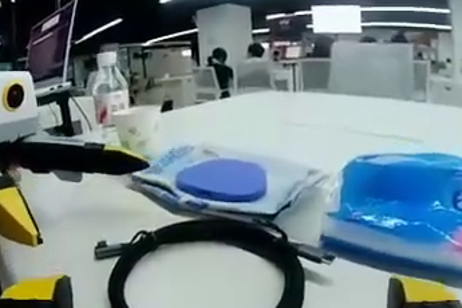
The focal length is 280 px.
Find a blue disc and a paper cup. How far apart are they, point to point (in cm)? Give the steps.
Blue disc: pixel (218, 180), depth: about 27.9 cm
Paper cup: pixel (138, 122), depth: about 36.0 cm
Gap in the image plane: about 12.7 cm
Depth gap = 36.0 - 27.9 = 8.1 cm
Total distance = sqrt(gap in the image plane^2 + depth gap^2) = sqrt(12.7^2 + 8.1^2) = 15.1 cm
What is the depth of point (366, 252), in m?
0.165
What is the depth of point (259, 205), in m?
0.238
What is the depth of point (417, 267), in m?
0.141
